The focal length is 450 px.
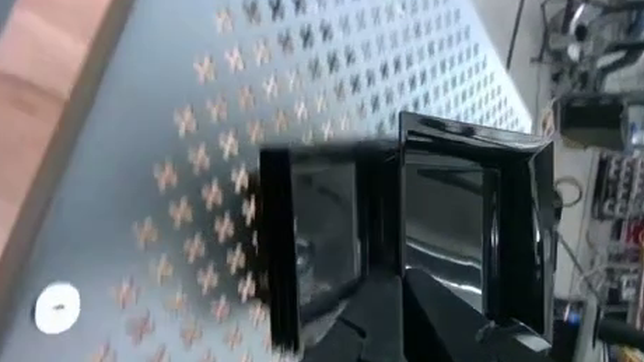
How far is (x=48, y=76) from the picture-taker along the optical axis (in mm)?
244

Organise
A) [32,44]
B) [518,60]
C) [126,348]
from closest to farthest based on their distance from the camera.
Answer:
[126,348], [32,44], [518,60]

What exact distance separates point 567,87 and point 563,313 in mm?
3284

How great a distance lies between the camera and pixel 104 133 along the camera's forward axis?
11.1cm

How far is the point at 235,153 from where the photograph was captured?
140 millimetres

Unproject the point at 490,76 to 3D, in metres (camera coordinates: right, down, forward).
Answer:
(0.111, -0.069, 0.292)

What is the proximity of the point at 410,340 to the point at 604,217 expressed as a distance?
566.5 cm

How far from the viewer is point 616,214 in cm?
465.5

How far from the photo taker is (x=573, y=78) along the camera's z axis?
3.478 metres

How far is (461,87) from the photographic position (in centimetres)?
26.1

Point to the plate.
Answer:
[465,231]

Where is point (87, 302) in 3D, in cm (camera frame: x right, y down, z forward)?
(-5.5, 2.9, 11.0)

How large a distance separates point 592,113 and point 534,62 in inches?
26.33

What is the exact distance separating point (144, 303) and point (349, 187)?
73 mm

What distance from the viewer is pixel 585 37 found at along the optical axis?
3.363 meters

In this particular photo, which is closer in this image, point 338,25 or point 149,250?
point 149,250

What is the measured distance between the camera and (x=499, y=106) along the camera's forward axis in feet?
1.009

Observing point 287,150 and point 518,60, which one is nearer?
point 287,150
